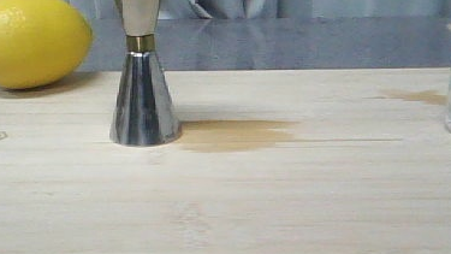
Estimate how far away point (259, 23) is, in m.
0.757
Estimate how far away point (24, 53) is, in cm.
37.8
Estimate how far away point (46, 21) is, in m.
0.390
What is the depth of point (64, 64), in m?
0.396
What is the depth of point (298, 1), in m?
0.782
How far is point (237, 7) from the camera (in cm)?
75.6
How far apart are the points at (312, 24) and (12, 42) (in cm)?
50.4
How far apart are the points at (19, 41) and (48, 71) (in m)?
0.026
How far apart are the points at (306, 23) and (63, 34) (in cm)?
46.7
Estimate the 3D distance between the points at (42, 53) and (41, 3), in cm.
41.5
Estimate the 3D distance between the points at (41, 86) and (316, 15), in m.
0.495
